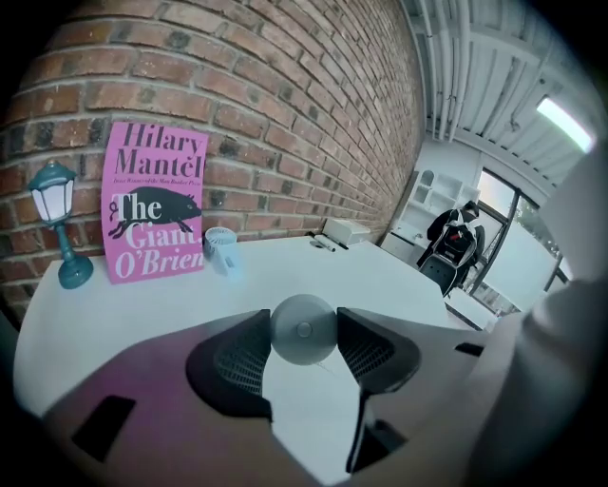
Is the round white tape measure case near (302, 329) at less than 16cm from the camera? Yes
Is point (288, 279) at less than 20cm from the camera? No
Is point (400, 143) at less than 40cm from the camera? No
